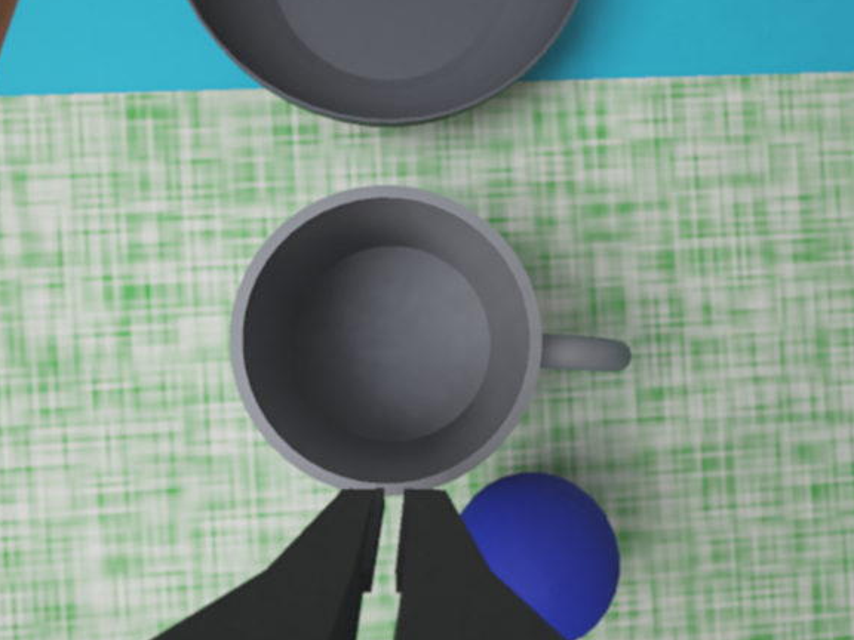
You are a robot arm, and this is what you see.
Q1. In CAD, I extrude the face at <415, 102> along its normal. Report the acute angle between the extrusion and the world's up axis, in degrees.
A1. 38

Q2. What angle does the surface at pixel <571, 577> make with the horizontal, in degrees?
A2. 12

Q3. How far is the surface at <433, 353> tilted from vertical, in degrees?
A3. 90

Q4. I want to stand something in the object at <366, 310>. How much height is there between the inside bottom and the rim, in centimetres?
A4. 7.3

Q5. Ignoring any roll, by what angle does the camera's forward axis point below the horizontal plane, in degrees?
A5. 86

